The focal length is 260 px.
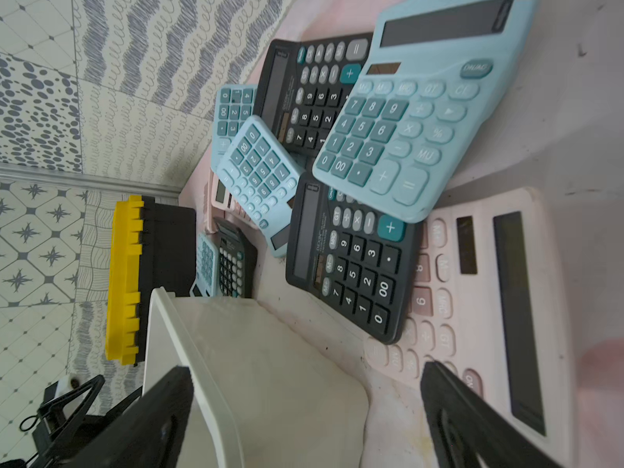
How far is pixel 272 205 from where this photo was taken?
0.335 meters

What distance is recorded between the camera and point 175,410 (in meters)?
0.085

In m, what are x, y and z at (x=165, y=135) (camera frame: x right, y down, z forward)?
(-0.380, -0.237, 0.659)

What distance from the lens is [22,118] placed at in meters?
0.538

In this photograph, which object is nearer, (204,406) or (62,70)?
(204,406)

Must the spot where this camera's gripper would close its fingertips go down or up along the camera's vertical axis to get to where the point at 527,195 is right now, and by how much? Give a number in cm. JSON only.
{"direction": "up", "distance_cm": 6.7}

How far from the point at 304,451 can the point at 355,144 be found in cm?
21.4

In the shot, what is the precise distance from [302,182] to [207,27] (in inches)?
13.90

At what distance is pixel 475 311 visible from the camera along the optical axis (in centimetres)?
16.2

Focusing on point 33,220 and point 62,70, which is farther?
point 33,220

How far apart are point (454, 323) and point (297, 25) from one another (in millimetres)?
405

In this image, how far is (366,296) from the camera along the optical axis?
0.219 metres

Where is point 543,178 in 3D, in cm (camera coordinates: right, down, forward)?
(13.8, -3.1, 16.1)

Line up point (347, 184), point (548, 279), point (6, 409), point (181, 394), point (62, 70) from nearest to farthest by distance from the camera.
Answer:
point (181, 394) → point (548, 279) → point (347, 184) → point (62, 70) → point (6, 409)

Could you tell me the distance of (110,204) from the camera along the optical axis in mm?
800

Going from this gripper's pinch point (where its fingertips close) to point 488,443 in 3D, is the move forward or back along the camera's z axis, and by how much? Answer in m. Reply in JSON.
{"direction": "back", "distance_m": 0.031}

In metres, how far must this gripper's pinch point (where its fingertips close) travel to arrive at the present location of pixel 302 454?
0.124

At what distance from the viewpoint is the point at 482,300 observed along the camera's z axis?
15.8cm

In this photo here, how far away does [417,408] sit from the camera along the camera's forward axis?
21.5 centimetres

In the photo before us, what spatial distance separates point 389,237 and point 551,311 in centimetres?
9.7

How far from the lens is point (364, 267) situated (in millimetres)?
221

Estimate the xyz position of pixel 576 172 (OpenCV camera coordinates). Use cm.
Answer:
(14.6, -3.2, 15.0)

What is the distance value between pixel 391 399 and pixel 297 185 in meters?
0.210

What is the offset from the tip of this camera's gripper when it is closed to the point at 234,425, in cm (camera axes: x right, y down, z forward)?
(-4.3, 5.6, 5.8)

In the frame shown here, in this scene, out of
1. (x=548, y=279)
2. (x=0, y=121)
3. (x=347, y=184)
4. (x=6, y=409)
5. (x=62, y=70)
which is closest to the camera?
(x=548, y=279)

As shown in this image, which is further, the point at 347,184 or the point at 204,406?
the point at 347,184

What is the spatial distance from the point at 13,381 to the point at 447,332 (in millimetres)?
914
